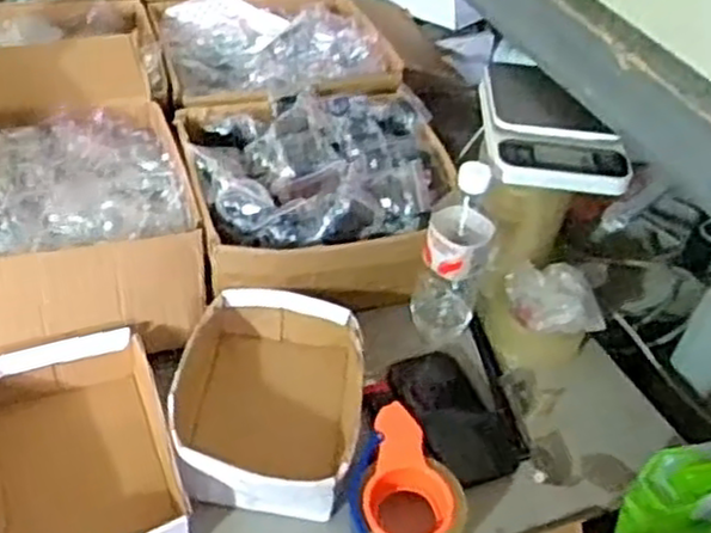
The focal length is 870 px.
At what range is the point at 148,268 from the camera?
0.90m

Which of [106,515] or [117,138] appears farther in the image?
[117,138]

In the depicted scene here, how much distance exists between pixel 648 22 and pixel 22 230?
29.47 inches

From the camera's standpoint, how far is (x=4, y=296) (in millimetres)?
860

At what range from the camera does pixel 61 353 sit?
2.823 feet

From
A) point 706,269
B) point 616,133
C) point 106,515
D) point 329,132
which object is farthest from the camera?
point 706,269

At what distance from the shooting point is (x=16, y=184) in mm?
954

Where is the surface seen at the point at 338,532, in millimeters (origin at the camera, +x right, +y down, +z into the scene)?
(-15, 244, 794)

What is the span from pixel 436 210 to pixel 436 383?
191 mm

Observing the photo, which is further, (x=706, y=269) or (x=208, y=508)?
(x=706, y=269)

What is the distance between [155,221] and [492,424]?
425mm

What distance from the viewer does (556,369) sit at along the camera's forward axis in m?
1.01

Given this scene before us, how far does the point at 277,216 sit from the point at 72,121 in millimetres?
339

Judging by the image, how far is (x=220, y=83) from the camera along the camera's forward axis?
1204 mm

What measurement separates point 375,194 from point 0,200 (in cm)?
41.5

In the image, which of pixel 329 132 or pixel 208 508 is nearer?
pixel 208 508

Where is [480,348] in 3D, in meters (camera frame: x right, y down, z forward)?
(0.141, 0.092, 0.982)

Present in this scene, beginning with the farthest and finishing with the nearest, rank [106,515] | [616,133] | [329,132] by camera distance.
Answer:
[329,132] → [616,133] → [106,515]

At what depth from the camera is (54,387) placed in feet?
2.84

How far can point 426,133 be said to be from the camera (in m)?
1.07

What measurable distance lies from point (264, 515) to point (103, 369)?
0.765 ft

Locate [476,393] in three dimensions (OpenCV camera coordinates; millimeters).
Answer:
(130, 137, 942)

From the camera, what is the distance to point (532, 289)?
40.08 inches
